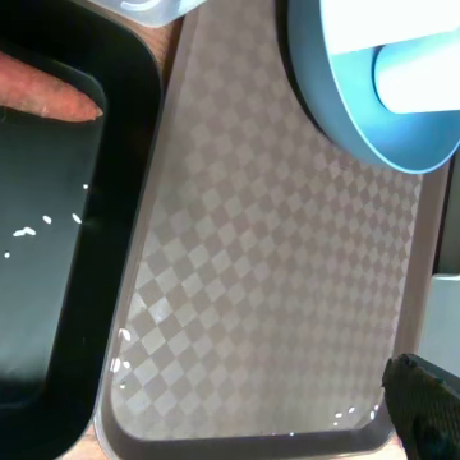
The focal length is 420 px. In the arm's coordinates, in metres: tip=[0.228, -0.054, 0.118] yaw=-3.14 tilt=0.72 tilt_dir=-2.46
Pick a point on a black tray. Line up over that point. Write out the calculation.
Black tray: at (47, 295)
Where the gripper would land: (39, 295)
Gap right in the image ≈ 0.003 m
Gap up in the image ≈ 0.000 m
Image right, in the arm's axes = (cos(yaw), sin(yaw)) = (cos(-3.14), sin(-3.14)) = (-1.000, -0.002)
Image up, in the arm's axes = (-sin(yaw), cos(yaw)) = (0.002, -1.000)
Move = gap right · image right + gap up · image up = 0.003 · (-1.000, -0.002) + 0.000 · (0.002, -1.000) = (-0.003, 0.000) m
Goal = tip + move = (0.228, -0.054) + (-0.003, 0.000) = (0.225, -0.054) m
Distance to move = √((-0.003)² + 0.000²) = 0.003 m
Lined up before the move (within 0.02 m)? 0.003 < 0.02, so yes
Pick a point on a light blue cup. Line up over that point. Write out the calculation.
Light blue cup: at (410, 141)
Where the gripper would land: (39, 295)
Gap right in the image ≈ 0.279 m
Gap up in the image ≈ 0.102 m
Image right, in the arm's axes = (cos(yaw), sin(yaw)) = (cos(-3.14), sin(-3.14)) = (-1.000, -0.002)
Image up, in the arm's axes = (-sin(yaw), cos(yaw)) = (0.002, -1.000)
Move = gap right · image right + gap up · image up = 0.279 · (-1.000, -0.002) + 0.102 · (0.002, -1.000) = (-0.279, -0.103) m
Goal = tip + move = (0.228, -0.054) + (-0.279, -0.103) = (-0.051, -0.157) m
Distance to move = √((-0.279)² + (-0.103)²) = 0.297 m
Lined up before the move (within 0.02 m)? 0.297 ≥ 0.02, so no
